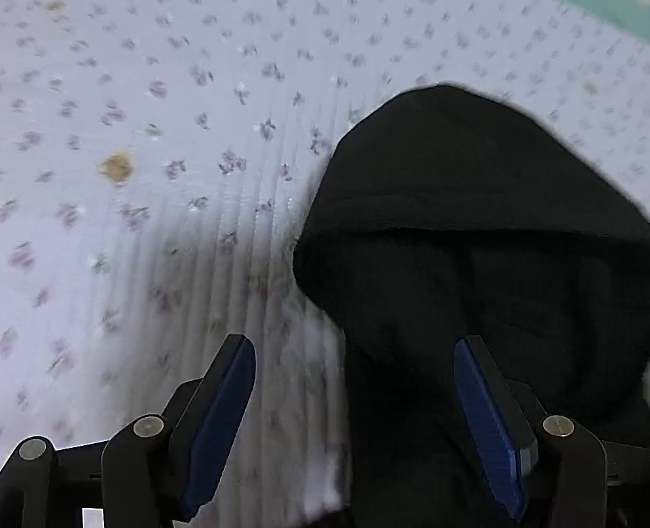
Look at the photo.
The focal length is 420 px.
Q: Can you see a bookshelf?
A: No.
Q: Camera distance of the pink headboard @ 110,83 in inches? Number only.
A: No pink headboard in this image.
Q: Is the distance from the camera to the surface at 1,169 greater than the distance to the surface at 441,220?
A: Yes.
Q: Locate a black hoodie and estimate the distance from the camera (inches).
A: 477,243, 8.5 inches
